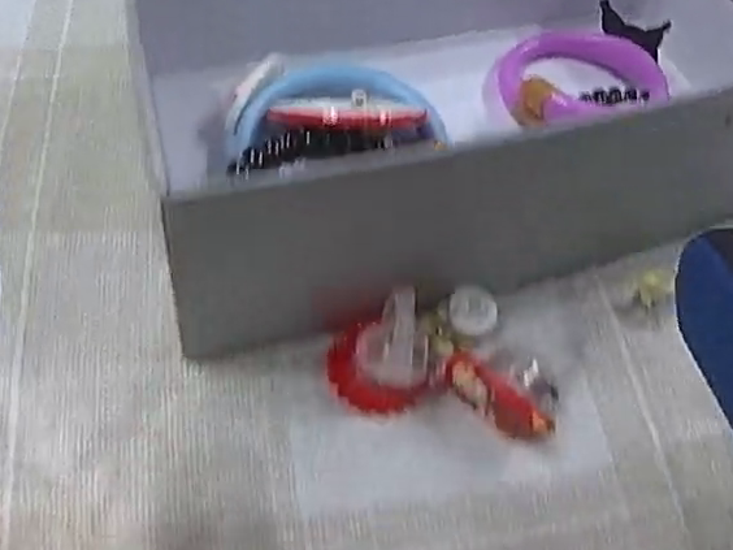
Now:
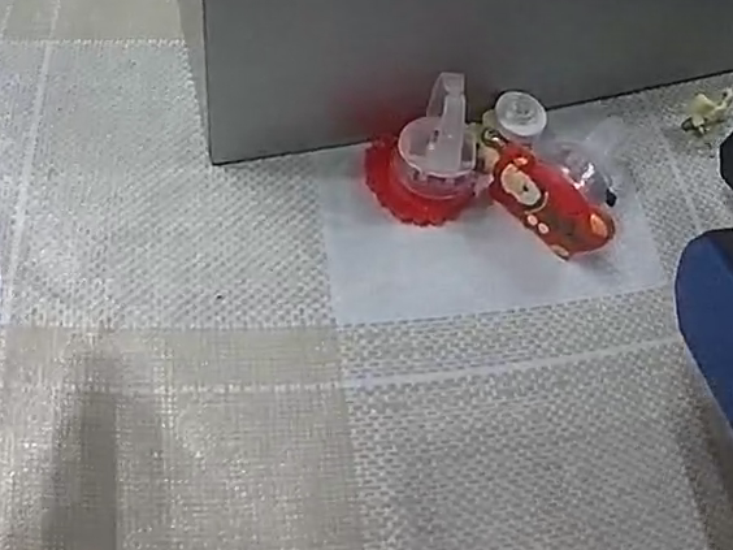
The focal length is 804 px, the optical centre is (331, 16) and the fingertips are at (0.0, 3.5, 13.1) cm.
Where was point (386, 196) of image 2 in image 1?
[346, 392]
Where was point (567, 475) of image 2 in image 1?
out of view
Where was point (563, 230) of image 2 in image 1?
[509, 423]
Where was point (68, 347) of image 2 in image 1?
[63, 533]
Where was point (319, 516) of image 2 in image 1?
out of view
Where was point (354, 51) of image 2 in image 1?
[313, 272]
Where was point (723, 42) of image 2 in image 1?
[673, 217]
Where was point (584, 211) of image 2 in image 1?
[527, 411]
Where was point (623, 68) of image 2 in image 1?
[574, 253]
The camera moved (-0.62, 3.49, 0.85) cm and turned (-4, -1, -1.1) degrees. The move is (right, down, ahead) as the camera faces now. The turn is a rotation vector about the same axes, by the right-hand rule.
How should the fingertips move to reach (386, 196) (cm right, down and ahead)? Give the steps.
Match in image 1: (346, 392)
Lens distortion: too large to triangulate
Depth by eye ≈ 16.0 cm
Right of the camera = (x - centre x) * depth / focal length = (386 - 331) * 16.0 / 804 = 1.1 cm
Down from the camera = (y - centre y) * depth / focal length = (196 - 16) * 16.0 / 804 = 3.6 cm
From the fingertips = (right, down, depth) - fingertips = (1.1, 3.6, 16.0) - (0.0, 3.5, 13.1) = (1.1, 0.1, 2.9) cm
Between the fingers? no
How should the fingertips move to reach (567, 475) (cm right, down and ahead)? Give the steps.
Match in image 1: out of view, so can't triangulate
Depth by eye ≈ 12.0 cm
Right of the camera ≈ 4.1 cm
Down from the camera ≈ 8.0 cm
From the fingertips = (right, down, depth) - fingertips = (4.1, 8.0, 12.0) - (0.0, 3.5, 13.1) = (4.1, 4.5, -1.1) cm
Between the fingers? no
